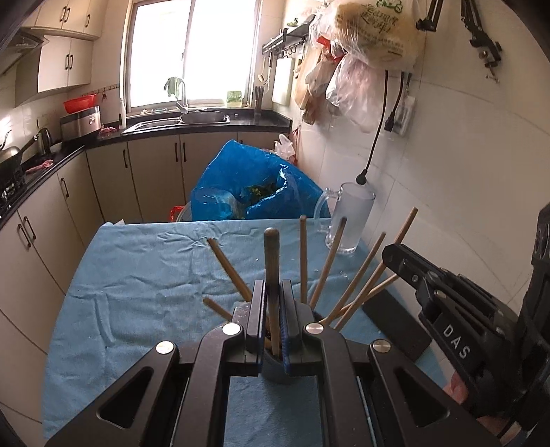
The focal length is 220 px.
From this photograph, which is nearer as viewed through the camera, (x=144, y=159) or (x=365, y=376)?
(x=365, y=376)

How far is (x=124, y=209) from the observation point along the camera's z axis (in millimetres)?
1343

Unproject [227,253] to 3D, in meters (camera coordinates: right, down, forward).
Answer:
(-0.099, 0.063, 0.446)

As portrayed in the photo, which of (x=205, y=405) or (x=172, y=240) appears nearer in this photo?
(x=205, y=405)

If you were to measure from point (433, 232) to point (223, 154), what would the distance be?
66.3cm

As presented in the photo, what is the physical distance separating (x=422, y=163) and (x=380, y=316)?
1.250 feet

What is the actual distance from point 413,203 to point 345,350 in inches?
21.58

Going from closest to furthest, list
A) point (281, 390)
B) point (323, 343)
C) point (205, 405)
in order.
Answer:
point (205, 405) < point (323, 343) < point (281, 390)

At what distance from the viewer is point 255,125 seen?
1.27 meters

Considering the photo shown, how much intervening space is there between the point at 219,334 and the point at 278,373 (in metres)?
0.20

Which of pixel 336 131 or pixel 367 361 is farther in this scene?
pixel 336 131

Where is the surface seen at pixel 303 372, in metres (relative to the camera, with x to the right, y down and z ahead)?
(0.011, 0.054, 0.065)

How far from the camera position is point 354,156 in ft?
2.38

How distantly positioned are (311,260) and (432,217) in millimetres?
320

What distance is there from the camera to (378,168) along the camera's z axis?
1.997 ft

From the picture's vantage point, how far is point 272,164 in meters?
0.77

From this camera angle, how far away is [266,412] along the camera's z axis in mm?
204

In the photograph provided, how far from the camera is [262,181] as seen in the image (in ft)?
2.65

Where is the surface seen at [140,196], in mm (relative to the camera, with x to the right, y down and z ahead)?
(-957, -197, 1324)

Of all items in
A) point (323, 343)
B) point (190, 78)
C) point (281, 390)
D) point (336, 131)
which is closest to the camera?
point (323, 343)

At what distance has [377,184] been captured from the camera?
621mm

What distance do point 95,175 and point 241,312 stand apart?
1659mm

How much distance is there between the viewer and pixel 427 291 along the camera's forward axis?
0.10m
